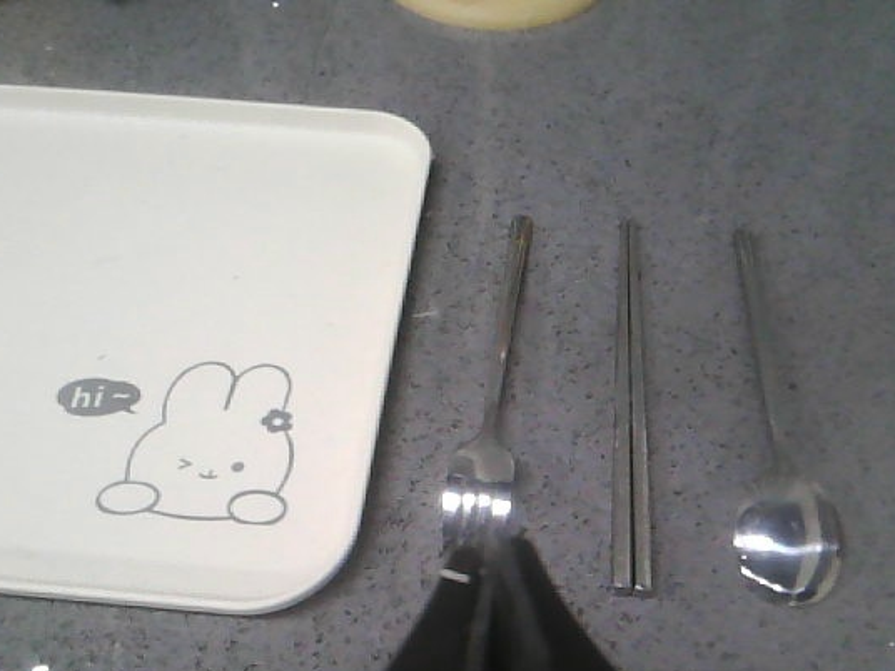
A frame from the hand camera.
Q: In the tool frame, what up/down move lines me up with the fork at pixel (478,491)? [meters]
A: 0.07 m down
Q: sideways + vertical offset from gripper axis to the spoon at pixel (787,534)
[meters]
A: 0.10 m right and 0.08 m down
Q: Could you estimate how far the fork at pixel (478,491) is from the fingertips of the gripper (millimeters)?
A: 185 mm
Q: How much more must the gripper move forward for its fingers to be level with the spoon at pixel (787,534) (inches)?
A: 6 in
